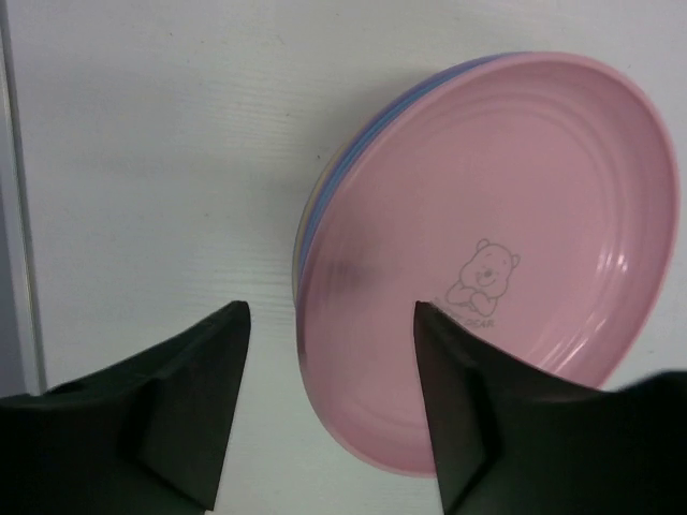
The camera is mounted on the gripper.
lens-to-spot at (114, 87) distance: 229 millimetres.
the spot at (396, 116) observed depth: 165 millimetres.
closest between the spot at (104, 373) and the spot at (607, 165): The spot at (104, 373).
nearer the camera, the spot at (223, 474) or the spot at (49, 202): The spot at (49, 202).
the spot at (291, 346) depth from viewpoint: 280 millimetres.
